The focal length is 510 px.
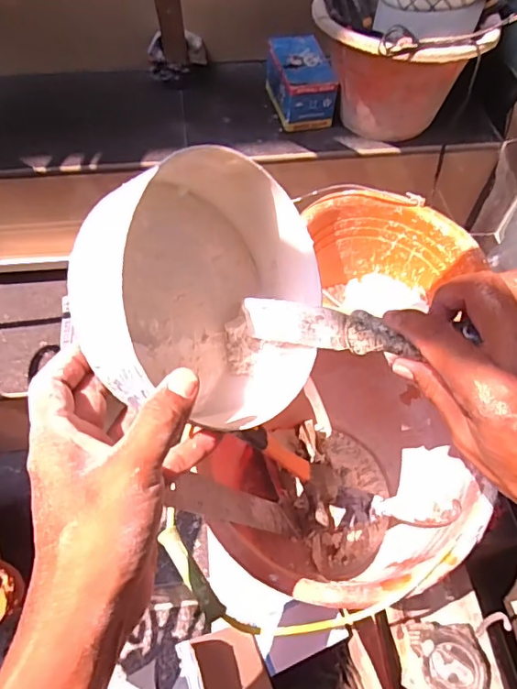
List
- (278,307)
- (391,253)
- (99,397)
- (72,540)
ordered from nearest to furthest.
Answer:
1. (72,540)
2. (99,397)
3. (278,307)
4. (391,253)

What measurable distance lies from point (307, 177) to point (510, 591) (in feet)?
2.75

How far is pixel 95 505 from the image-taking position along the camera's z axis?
0.792 feet

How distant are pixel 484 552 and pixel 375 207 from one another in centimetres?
70.3

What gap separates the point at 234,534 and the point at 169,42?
772 mm

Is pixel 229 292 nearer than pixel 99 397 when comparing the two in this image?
No

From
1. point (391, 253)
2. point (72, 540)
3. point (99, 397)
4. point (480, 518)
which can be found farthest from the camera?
point (391, 253)

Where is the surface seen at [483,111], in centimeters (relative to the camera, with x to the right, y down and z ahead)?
(37.1, -38.5, 84.2)

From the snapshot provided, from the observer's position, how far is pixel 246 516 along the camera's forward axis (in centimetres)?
46.9

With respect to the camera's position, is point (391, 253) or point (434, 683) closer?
point (434, 683)

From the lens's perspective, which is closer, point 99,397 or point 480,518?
point 99,397

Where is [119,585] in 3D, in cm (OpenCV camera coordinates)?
(-6.4, 11.1, 23.7)

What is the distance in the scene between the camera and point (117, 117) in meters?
0.84

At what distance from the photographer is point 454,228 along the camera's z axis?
693 mm

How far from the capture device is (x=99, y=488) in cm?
24.5

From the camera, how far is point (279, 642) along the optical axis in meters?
0.47

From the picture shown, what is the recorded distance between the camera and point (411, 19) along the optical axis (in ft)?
2.33

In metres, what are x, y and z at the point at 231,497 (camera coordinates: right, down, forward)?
(-0.024, 0.138, 0.460)

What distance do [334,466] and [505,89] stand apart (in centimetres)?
65.5

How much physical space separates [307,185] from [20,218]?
1.533ft

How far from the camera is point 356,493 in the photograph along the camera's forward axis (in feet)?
1.94

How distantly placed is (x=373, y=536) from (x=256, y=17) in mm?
838

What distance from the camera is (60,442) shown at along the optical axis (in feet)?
0.86
